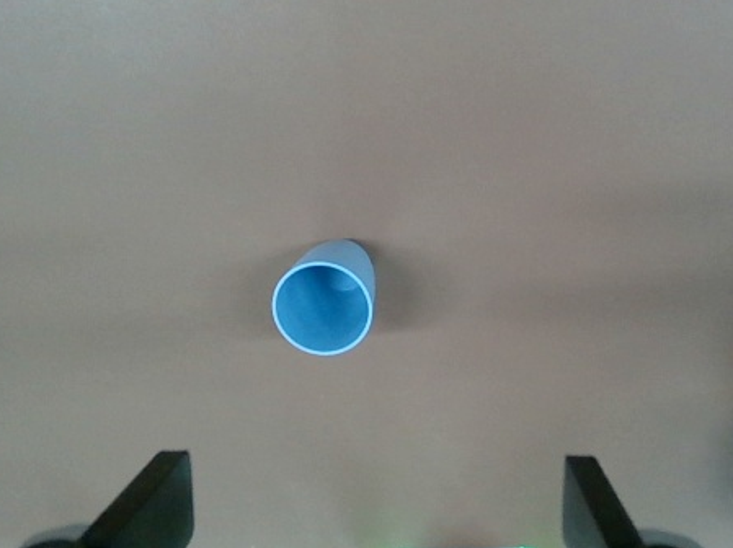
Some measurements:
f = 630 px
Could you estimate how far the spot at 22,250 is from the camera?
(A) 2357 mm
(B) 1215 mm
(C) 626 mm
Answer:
C
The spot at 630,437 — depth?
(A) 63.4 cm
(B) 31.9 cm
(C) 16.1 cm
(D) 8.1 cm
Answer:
A
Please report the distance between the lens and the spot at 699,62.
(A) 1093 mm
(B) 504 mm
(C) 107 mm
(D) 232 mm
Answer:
B
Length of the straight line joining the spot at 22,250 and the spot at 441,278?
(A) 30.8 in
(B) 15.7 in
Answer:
B
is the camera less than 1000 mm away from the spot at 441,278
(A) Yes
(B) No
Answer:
A
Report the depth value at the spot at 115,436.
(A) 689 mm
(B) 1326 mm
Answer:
A
